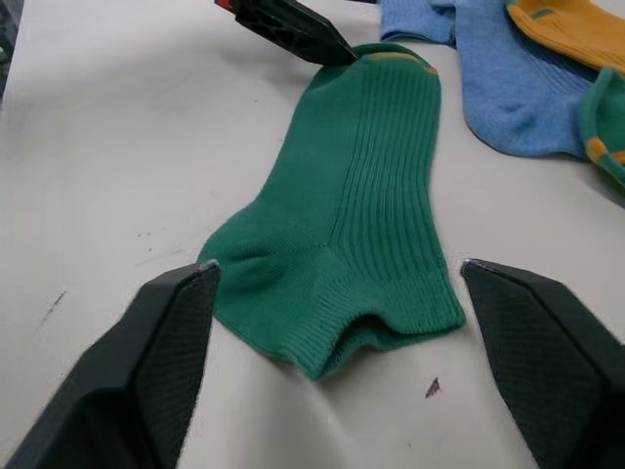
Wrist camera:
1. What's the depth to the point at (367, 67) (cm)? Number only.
21.7
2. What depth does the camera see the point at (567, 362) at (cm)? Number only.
6.4
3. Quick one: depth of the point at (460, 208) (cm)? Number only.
16.2
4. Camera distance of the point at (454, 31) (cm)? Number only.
24.6
